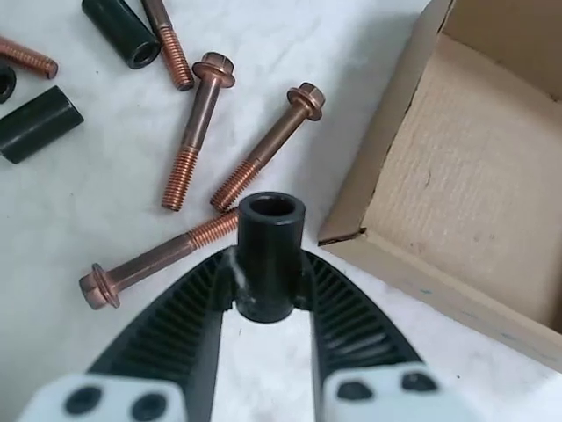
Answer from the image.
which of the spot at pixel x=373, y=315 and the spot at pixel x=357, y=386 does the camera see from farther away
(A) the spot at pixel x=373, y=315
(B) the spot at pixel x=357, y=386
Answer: A
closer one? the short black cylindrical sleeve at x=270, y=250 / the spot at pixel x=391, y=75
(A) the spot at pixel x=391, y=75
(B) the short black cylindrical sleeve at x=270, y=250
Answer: B
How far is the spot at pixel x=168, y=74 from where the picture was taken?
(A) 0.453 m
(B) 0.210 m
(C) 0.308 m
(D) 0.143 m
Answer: B
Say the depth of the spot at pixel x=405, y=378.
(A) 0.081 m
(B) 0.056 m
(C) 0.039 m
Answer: A
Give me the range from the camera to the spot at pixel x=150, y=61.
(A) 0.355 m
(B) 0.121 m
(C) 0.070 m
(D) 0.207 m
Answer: D
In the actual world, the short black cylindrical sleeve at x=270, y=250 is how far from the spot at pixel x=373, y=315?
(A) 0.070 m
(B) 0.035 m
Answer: B
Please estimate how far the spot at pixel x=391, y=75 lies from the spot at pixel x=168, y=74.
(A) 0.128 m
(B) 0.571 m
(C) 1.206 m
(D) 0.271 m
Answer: A
